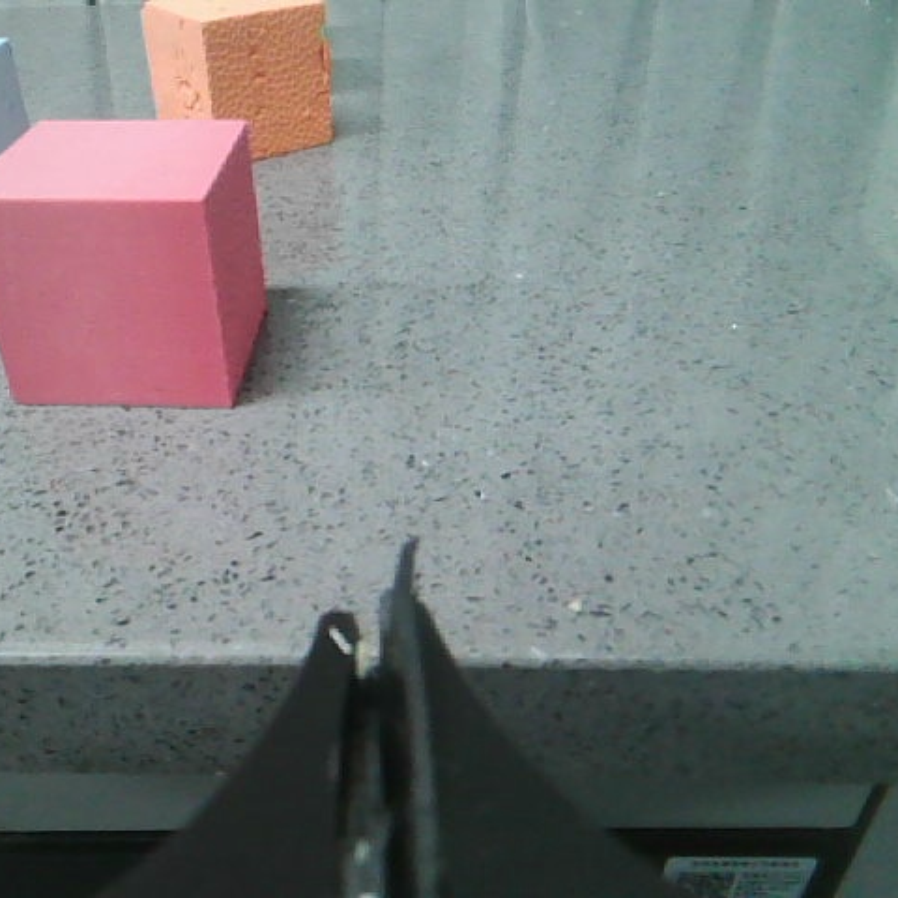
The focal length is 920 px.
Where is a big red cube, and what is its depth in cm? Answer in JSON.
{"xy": [113, 238], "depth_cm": 22.6}
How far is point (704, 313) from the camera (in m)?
0.287
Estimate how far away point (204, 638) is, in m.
0.185
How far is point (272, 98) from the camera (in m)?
0.404
